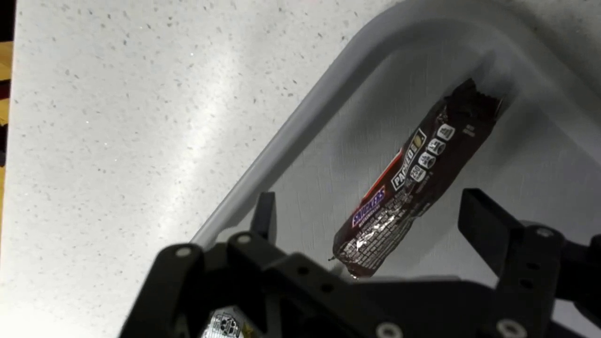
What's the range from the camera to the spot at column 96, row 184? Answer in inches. Approximately 10.5 in.
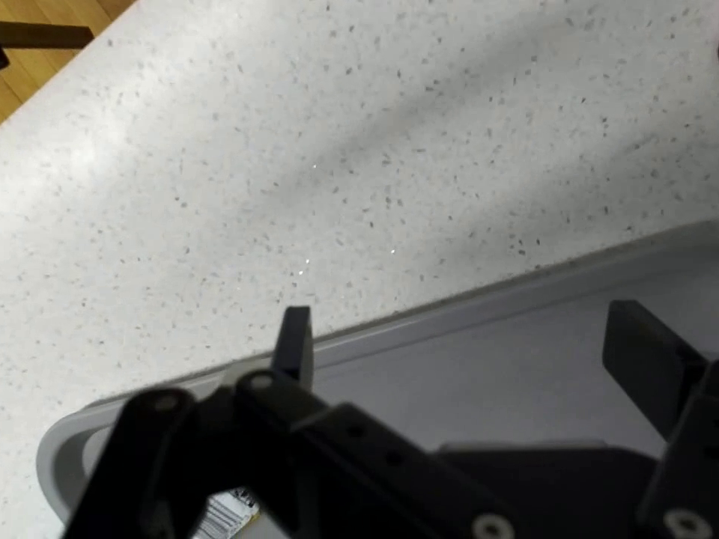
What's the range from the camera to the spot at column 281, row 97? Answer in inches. Approximately 9.2 in.
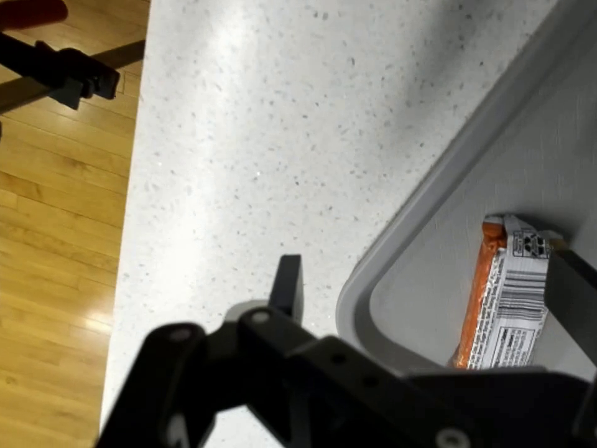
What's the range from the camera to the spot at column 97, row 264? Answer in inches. Approximately 59.3 in.
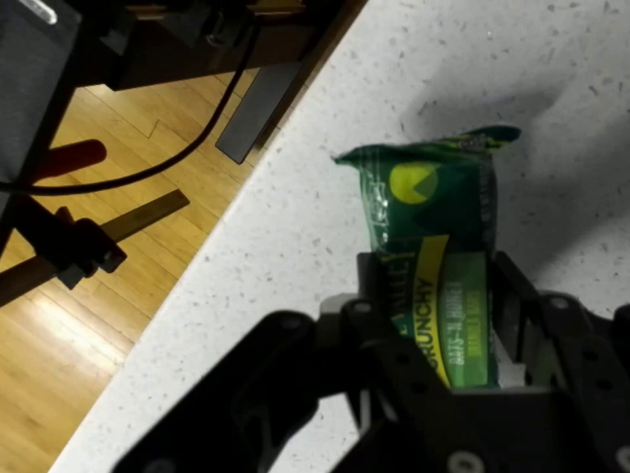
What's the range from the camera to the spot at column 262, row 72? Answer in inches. Approximately 40.0 in.
